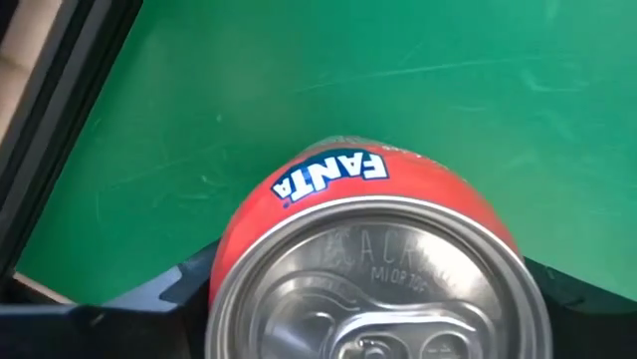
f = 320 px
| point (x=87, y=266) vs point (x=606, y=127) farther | point (x=87, y=266) |
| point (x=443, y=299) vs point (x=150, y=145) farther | point (x=150, y=145) |
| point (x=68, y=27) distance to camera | 15.5 cm |
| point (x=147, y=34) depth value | 16.9 cm |
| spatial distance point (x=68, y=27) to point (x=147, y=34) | 3.4 cm |
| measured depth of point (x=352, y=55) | 16.8 cm |
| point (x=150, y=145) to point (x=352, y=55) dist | 12.2 cm |
